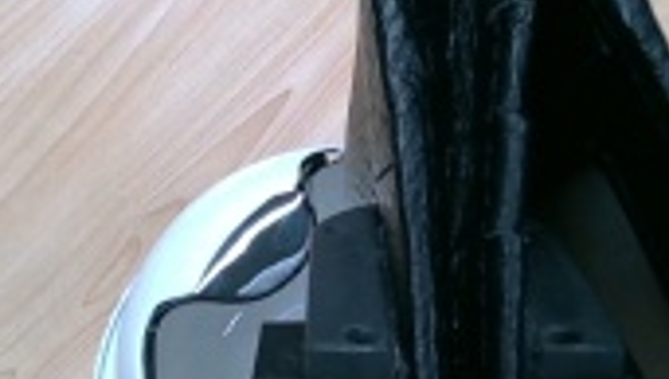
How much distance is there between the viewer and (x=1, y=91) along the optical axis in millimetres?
399

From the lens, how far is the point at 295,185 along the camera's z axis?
0.241m

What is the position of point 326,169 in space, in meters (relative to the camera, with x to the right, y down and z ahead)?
(-0.002, -0.005, 0.249)

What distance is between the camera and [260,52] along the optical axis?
1.327ft

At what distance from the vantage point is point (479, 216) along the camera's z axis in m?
0.089

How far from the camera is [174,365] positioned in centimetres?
22.9

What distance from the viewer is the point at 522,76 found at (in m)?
0.092

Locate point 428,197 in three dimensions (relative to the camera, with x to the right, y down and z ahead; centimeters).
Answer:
(1.0, 0.1, 8.8)

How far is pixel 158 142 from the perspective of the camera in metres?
0.384

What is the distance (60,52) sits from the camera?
408 mm

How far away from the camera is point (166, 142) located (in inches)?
15.12

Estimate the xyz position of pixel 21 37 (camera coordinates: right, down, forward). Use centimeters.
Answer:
(-15.0, -7.3, 41.2)

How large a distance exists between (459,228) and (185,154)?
30.3 cm
